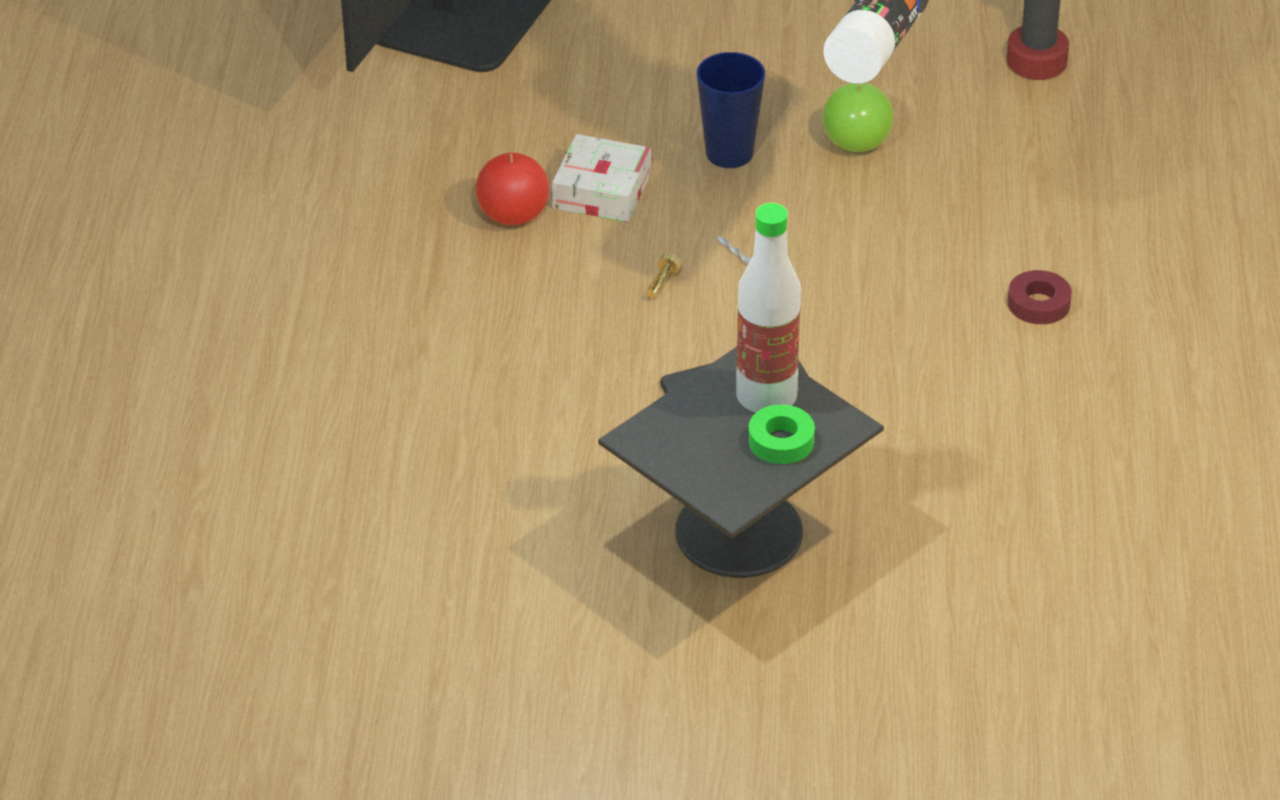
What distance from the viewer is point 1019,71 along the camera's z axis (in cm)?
403.7

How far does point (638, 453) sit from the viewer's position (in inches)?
133.19

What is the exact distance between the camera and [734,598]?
343.4 centimetres

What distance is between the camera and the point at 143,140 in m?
3.966

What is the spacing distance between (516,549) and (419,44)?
32.69 inches

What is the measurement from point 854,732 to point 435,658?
1.353 ft

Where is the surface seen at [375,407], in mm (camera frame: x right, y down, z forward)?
(-276, 8, 3638)

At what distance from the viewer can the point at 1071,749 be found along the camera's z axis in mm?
3288

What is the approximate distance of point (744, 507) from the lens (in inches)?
131.02

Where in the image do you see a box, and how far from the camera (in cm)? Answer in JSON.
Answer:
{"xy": [601, 178], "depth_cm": 385.2}

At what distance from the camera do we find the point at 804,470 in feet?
11.039

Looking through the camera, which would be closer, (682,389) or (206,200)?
(682,389)

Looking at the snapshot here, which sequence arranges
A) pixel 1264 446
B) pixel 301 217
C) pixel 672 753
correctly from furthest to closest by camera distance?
pixel 301 217, pixel 1264 446, pixel 672 753

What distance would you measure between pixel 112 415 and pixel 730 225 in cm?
71.6

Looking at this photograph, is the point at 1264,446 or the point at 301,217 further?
the point at 301,217

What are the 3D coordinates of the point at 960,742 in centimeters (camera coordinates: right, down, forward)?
(30.2, 32.3, 329.5)

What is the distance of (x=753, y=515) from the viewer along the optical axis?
10.892 ft

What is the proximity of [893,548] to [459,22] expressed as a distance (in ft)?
3.214
